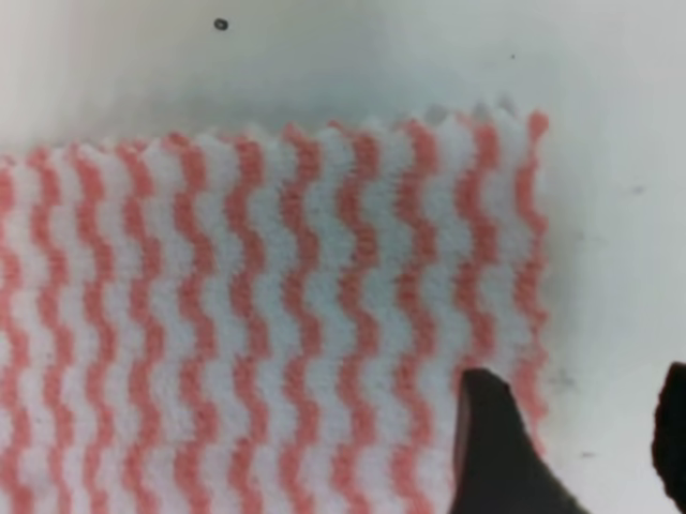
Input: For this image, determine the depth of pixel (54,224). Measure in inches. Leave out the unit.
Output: 6.9
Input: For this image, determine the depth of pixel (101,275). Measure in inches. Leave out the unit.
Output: 6.8
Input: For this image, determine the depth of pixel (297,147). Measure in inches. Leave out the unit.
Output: 6.4
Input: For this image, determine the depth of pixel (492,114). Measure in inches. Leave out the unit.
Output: 6.1
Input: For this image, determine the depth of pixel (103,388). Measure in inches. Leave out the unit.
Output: 6.7
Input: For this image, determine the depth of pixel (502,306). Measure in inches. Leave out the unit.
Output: 6.0
